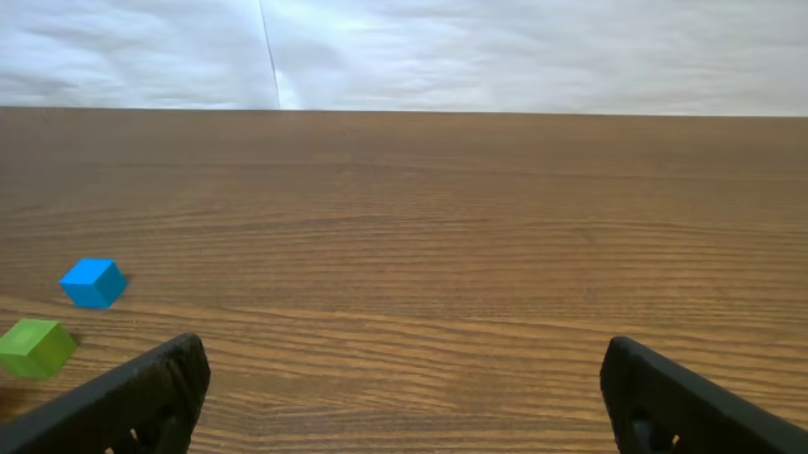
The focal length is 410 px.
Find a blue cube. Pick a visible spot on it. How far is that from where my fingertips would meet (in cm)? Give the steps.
Where the fingertips would meet: at (403, 358), depth ≈ 9.9 cm
Blue cube: at (92, 284), depth ≈ 29.8 cm
Forward = object depth - fingertip depth = 29.8 - 9.9 = 19.9 cm
Right of the fingertips ≈ -22.5 cm
Down from the fingertips ≈ 0.8 cm
Straight-line distance = √(forward² + right² + down²) = √(19.9² + (-22.5)² + 0.8²) = 30.0 cm
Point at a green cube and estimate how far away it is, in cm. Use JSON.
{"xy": [37, 347], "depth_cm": 25.1}
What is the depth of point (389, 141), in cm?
52.6
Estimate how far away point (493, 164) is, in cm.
47.5
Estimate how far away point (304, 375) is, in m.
0.26
